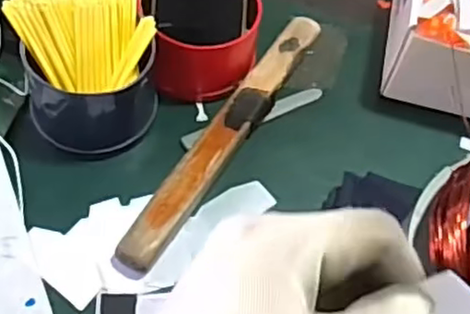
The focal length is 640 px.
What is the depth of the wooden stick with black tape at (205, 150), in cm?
50.2
